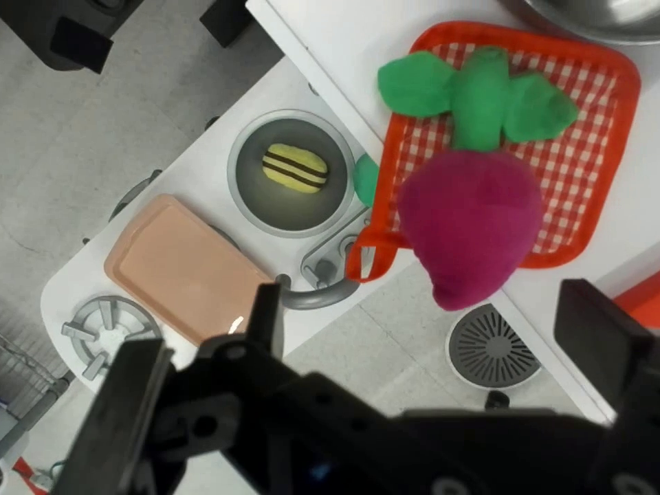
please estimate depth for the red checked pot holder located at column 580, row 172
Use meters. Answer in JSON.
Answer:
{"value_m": 0.231}
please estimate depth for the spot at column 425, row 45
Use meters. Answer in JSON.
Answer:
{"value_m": 0.222}
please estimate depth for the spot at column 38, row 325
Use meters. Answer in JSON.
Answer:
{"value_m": 1.246}
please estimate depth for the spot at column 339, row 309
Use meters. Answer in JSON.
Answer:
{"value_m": 0.694}
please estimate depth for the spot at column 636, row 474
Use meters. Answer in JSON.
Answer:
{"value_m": 0.071}
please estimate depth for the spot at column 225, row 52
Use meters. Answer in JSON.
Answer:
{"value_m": 1.018}
